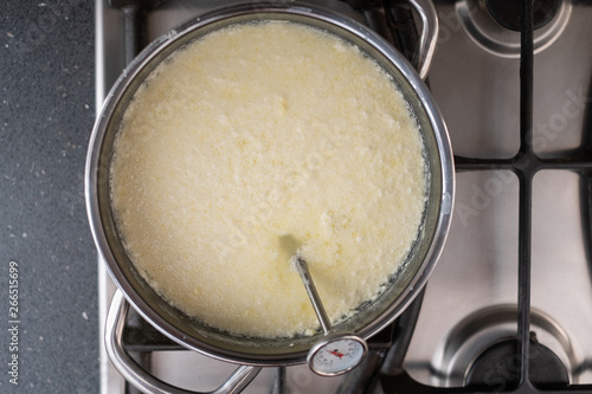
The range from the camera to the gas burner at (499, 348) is 66.3 centimeters.
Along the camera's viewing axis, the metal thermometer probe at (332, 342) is 55.0 centimeters out.
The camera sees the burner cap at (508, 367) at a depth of 65.9 centimeters.
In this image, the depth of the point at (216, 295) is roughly 60.9 centimeters.
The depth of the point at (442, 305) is 68.0 centimeters.
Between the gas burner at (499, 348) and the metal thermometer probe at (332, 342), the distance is 18.0 centimeters.
